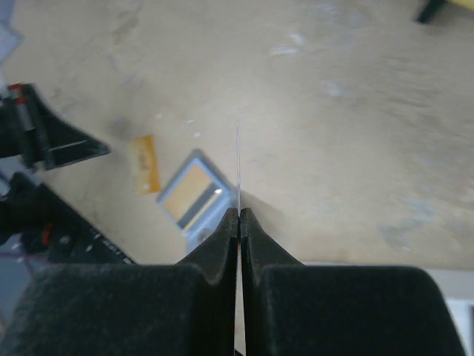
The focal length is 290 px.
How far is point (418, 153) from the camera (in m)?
0.296
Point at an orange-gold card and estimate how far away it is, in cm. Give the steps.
Position in the image: (142, 147)
Opposite edges: (140, 137), (148, 193)
Apparent span = √((148 − 140)² + (193 − 137)²) = 57 px
Physical span ≈ 8.6 cm
Distance from the camera = focal length × physical span ÷ apparent span = 290 × 8.6 ÷ 57 = 43.8 cm
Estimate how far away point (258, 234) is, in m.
0.103
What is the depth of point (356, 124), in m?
0.319
